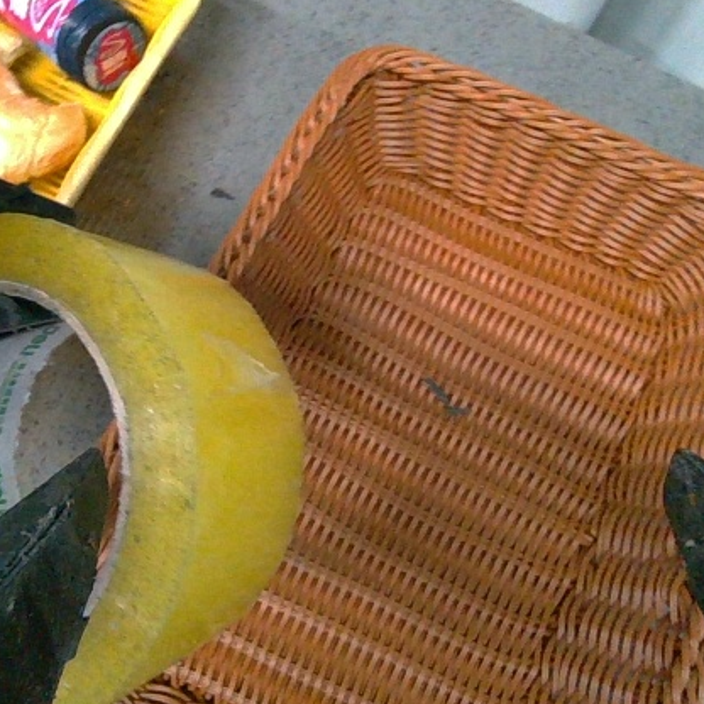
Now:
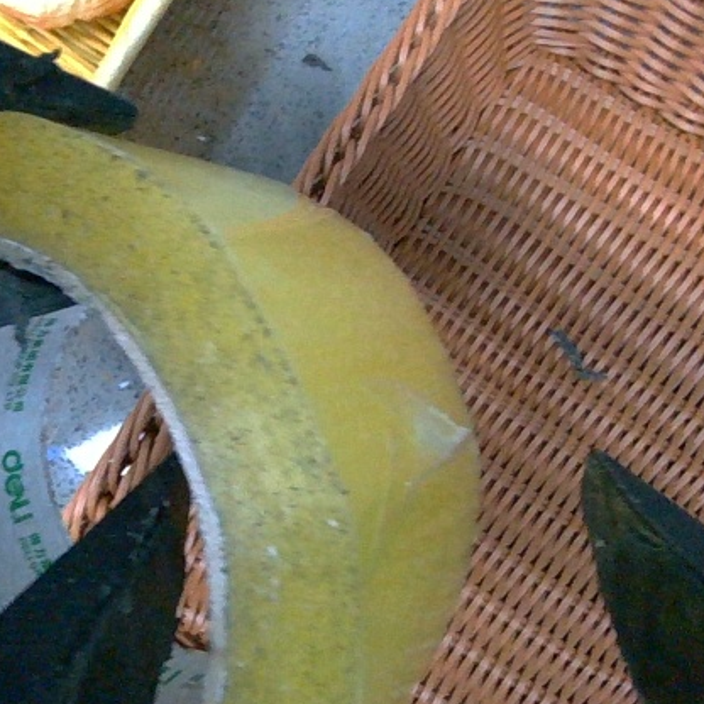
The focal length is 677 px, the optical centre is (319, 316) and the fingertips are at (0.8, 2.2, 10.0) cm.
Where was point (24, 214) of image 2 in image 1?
[14, 264]
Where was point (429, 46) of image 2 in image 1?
[295, 173]
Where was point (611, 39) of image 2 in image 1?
[440, 159]
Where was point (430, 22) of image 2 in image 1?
[294, 157]
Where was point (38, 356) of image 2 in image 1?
[12, 392]
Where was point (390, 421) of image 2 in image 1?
[221, 357]
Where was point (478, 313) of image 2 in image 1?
[363, 372]
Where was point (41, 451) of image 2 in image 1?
[14, 466]
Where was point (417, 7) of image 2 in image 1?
[284, 147]
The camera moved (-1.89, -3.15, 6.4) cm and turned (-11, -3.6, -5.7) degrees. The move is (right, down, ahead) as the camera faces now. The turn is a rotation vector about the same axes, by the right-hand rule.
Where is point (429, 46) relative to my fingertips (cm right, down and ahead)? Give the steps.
Same point in image 1: (295, 173)
Lens distortion: small
With the camera's turn undone = (295, 173) rotated by (11, 3.6, 5.7) degrees = (359, 30)
Disparity in x = 359 − 429 = -70 px
Pixels from centre = 359 − 319 = 40 px
Depth = (focal length × move right − pixels from centre × move ahead) / disparity = (677 × (-1.89) − 40 × 6.4) / (-70) = (-1279.53 − 256) / (-70) = -1535.53 / (-70) = 21.9 cm
Right of the camera = (x − centre x) × depth / focal length = (429 − 319) × 21.9 / 677 = 3.6 cm
Down from the camera = (y − centre y) × depth / focal length = (46 − 316) × 21.9 / 677 = -8.7 cm
From the fingertips = (right, down, depth) − fingertips = (3.6, -8.7, 21.9) − (0.8, 2.2, 10.0) = (2.8, -10.9, 11.9) cm
Between the fingers? no
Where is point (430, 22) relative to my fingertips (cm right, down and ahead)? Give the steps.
Same point in image 1: (294, 157)
Lens distortion: small
With the camera's turn undone = (294, 157) rotated by (11, 3.6, 5.7) degrees = (360, 12)
Disparity in x = 360 − 430 = -70 px
Pixels from centre = 360 − 319 = 41 px
Depth = (focal length × move right − pixels from centre × move ahead) / disparity = (677 × (-1.89) − 41 × 6.4) / (-70) = (-1279.53 − 262.4) / (-70) = -1541.93 / (-70) = 22.0 cm
Right of the camera = (x − centre x) × depth / focal length = (430 − 319) × 22.0 / 677 = 3.6 cm
Down from the camera = (y − centre y) × depth / focal length = (22 − 316) × 22.0 / 677 = -9.6 cm
From the fingertips = (right, down, depth) − fingertips = (3.6, -9.6, 22.0) − (0.8, 2.2, 10.0) = (2.8, -11.8, 12.0) cm
Between the fingers? no
